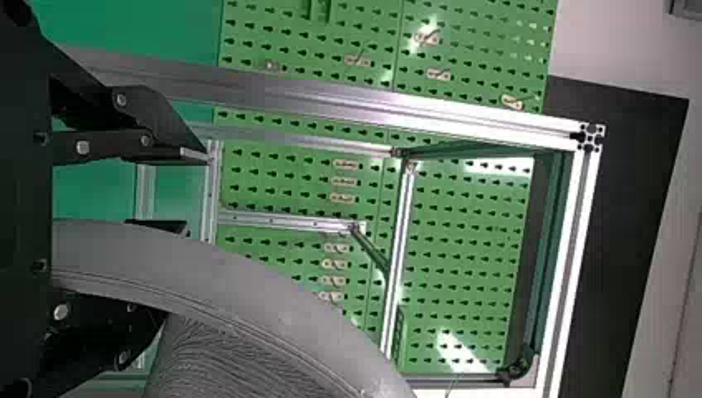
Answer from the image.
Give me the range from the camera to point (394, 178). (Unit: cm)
108.4 cm from the camera.
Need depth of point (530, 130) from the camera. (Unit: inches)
Maybe 9.3 in.
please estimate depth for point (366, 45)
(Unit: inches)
Roughly 40.7 in from the viewpoint.
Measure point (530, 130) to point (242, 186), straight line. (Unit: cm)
I'd say 88.8 cm.
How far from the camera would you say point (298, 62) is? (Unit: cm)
I'd estimate 100.9 cm.
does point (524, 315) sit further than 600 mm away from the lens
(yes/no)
yes
